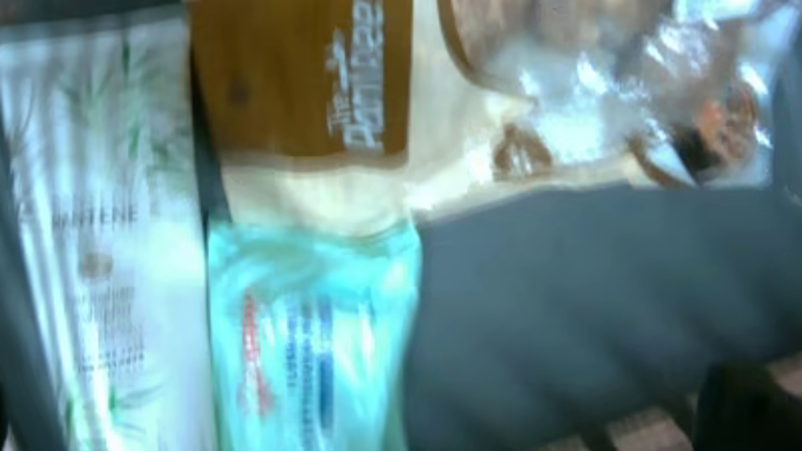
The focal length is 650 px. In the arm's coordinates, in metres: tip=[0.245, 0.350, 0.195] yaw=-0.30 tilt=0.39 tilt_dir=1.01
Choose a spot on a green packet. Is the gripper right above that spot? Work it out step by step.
Green packet: pixel (313, 295)
Where the gripper would land: (297, 224)
Offset right in the picture: about 0.006 m
Offset up in the picture: about -0.027 m
Picture right, in the arm's axes = (cos(yaw), sin(yaw)) = (cos(-0.30), sin(-0.30)) = (0.955, -0.296)
Picture up, in the arm's axes = (-sin(yaw), cos(yaw)) = (0.296, 0.955)
Move = offset right * picture right + offset up * picture up = 0.006 * (0.955, -0.296) + (-0.027) * (0.296, 0.955) = (-0.002, -0.028) m
Goal = tip + move = (0.245, 0.350) + (-0.002, -0.028) = (0.243, 0.322) m
Distance to move = sqrt((-0.002)^2 + (-0.028)^2) = 0.028 m
Lined up (within 0.02 m)? 0.028 >= 0.02, so no
